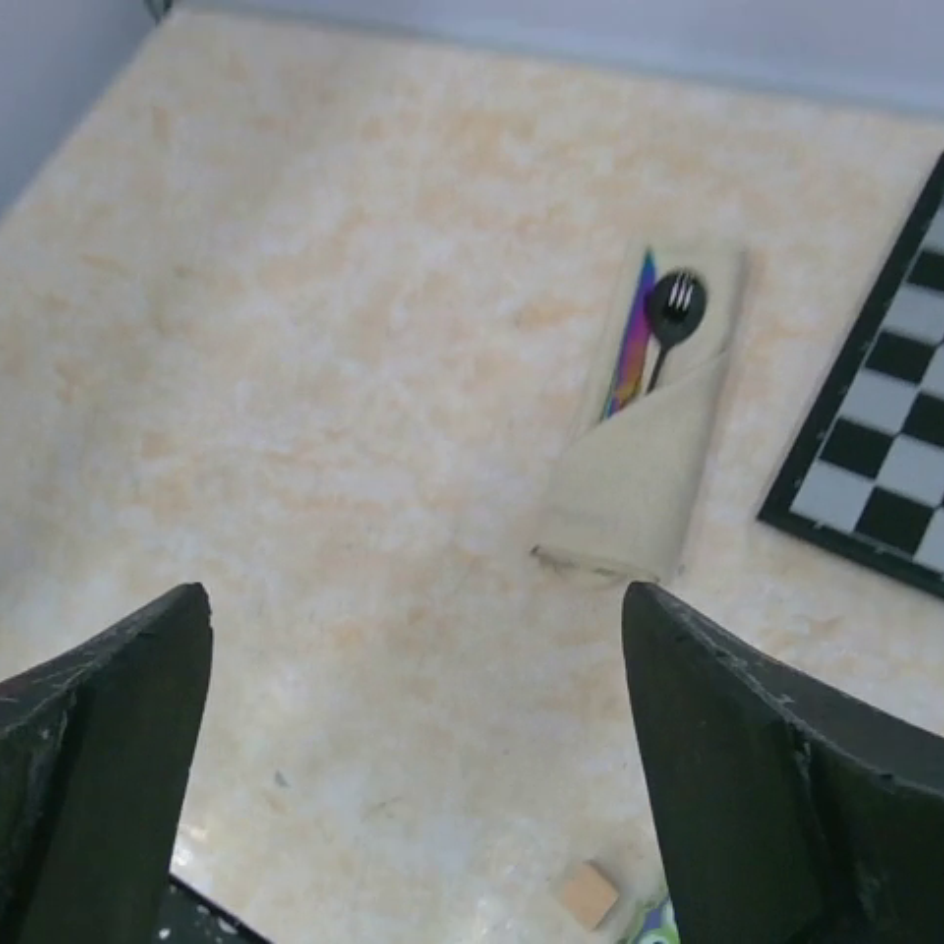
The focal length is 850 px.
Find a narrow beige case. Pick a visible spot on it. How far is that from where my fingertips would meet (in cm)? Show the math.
Where the fingertips would meet: at (416, 595), depth ≈ 14.9 cm
Narrow beige case: at (620, 500), depth ≈ 52.3 cm
Ahead = object depth − fingertip depth = 52.3 − 14.9 = 37.4 cm
Right of the fingertips ≈ 11.5 cm
Down from the fingertips ≈ -0.7 cm
Total distance = √(ahead² + right² + down²) = √(37.4² + 11.5² + (-0.7)²) = 39.1 cm
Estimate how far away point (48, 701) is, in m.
0.09
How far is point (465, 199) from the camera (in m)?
0.70
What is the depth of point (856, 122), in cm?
64.4
